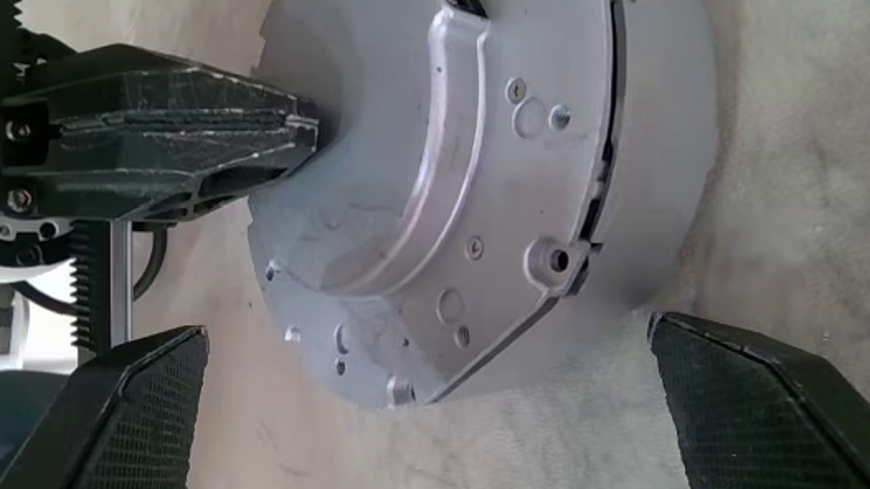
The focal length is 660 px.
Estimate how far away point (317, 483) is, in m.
0.201
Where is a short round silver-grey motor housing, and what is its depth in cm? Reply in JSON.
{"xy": [502, 50], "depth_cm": 9.4}
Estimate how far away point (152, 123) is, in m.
0.113
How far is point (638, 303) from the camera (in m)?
0.108
